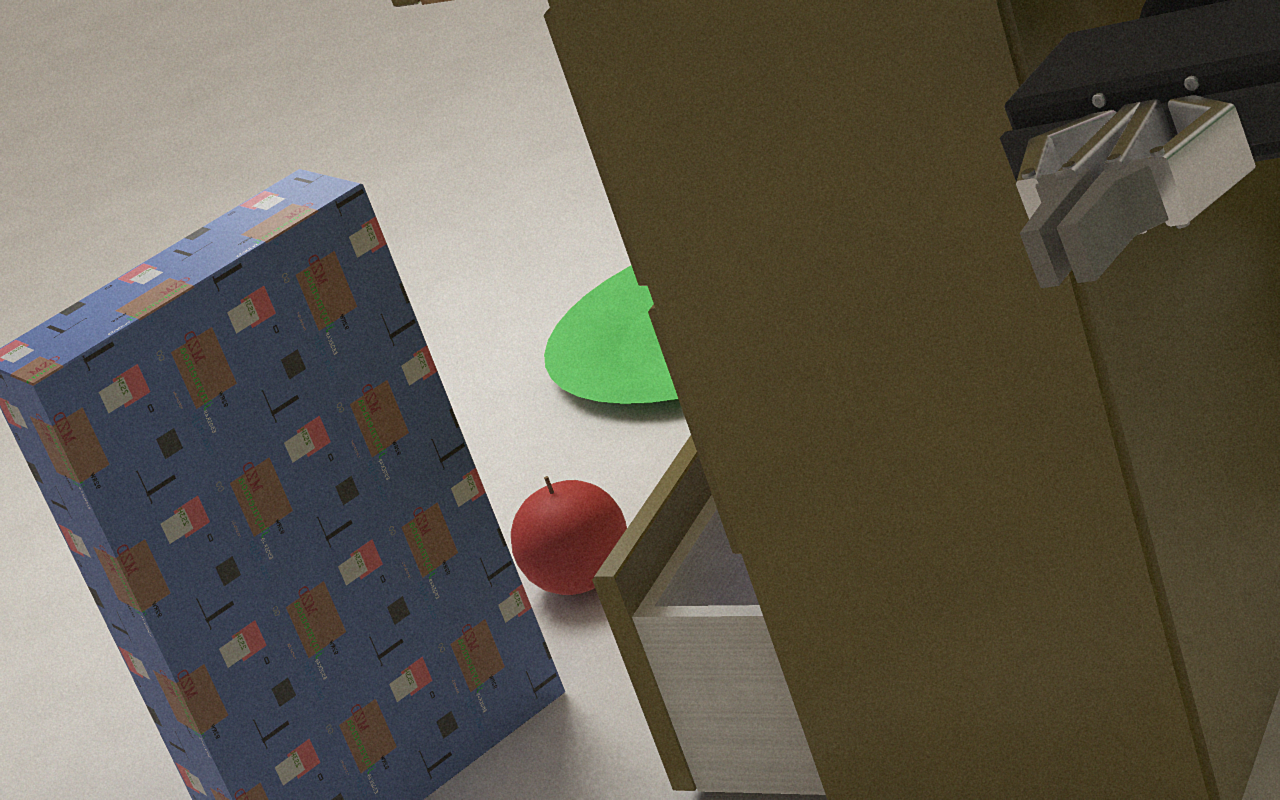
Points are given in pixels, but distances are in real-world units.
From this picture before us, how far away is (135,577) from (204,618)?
0.043 meters

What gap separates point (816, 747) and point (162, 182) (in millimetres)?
1208

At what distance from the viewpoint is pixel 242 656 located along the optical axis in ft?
4.107

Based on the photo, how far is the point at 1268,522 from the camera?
1199 millimetres

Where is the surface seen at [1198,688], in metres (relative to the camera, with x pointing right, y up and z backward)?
(0.231, -0.119, -1.100)

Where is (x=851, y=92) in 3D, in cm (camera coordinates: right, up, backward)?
(7.9, 11.5, -99.4)

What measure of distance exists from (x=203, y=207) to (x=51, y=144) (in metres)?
0.329

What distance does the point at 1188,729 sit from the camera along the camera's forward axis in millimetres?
1099

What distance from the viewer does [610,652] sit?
4.593 feet

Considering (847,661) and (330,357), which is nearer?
(847,661)

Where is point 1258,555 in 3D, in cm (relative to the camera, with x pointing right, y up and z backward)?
(27.5, -6.9, -118.3)

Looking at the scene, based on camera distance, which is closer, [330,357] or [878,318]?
[878,318]

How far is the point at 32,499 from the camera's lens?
1784 mm

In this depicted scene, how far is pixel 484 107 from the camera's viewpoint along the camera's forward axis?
216.1 cm

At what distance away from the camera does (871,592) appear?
3.696ft

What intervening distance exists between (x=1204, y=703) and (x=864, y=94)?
306mm

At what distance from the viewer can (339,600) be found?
1280 millimetres

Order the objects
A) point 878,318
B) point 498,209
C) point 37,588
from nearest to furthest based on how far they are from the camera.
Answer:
1. point 878,318
2. point 37,588
3. point 498,209

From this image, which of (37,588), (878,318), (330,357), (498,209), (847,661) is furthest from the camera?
(498,209)

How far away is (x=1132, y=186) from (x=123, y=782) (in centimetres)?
79.4

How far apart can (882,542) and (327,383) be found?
0.294m

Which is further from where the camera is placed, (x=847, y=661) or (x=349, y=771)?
(x=349, y=771)

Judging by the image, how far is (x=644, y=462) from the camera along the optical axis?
1.566 m
